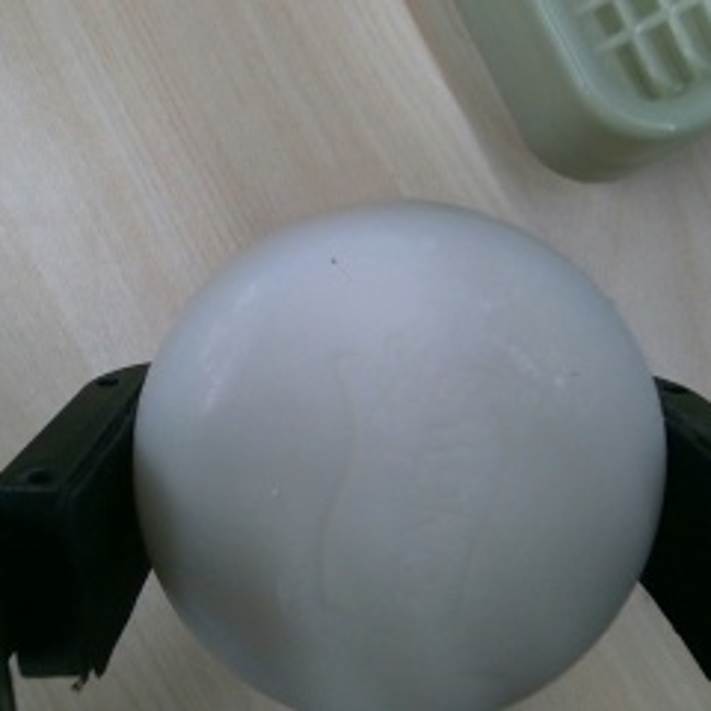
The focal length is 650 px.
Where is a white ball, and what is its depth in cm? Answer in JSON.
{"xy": [401, 442], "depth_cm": 6.8}
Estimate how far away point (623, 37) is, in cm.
14.2
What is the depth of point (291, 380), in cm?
6.9
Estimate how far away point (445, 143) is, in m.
0.16
